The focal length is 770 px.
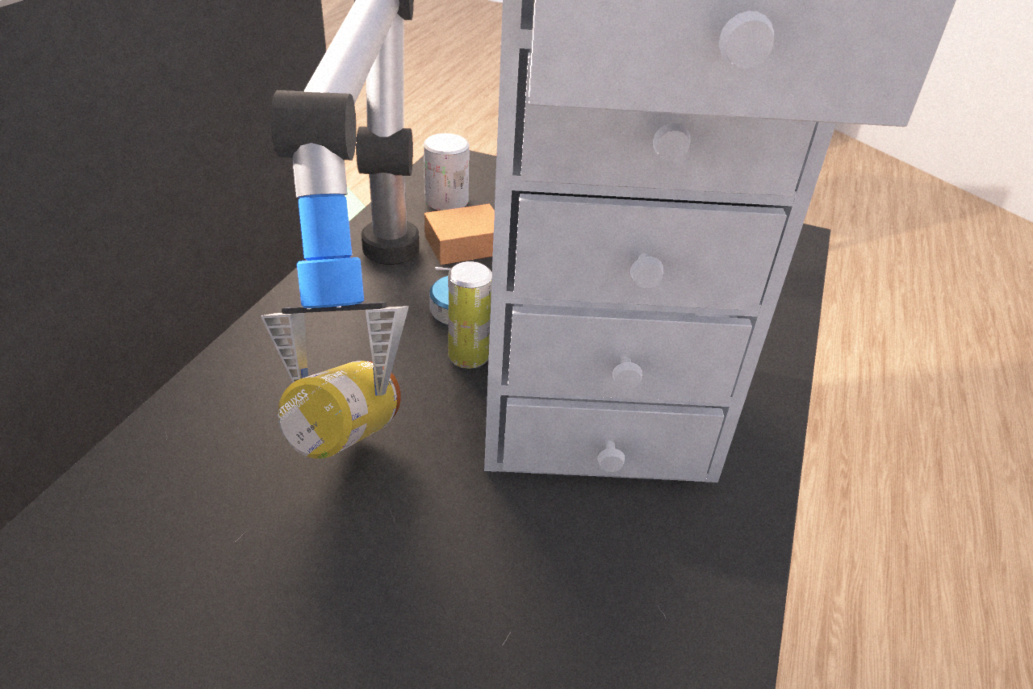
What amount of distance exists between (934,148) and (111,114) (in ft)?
11.997

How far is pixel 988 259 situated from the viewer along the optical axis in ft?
10.161

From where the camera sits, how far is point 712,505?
834 mm

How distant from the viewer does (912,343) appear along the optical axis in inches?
103.84

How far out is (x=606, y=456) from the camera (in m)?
0.781

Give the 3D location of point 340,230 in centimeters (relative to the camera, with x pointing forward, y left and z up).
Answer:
(77.8, 17.8, 11.5)

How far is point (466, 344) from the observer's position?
956 millimetres

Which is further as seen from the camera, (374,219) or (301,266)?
(374,219)

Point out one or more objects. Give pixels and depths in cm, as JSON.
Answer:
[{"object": "can", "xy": [469, 314], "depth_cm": 92.6}]

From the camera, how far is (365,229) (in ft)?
3.840

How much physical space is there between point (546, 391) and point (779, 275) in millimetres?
244

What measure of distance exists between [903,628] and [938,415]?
82.9 cm

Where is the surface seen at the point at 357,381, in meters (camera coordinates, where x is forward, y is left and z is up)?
(0.786, 0.163, -0.037)

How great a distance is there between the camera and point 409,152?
107.2 cm

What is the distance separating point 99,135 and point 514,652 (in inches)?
34.01

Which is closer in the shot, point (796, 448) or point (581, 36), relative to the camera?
point (581, 36)

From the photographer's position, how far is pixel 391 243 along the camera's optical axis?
1.144 metres

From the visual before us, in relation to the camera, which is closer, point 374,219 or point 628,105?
point 628,105
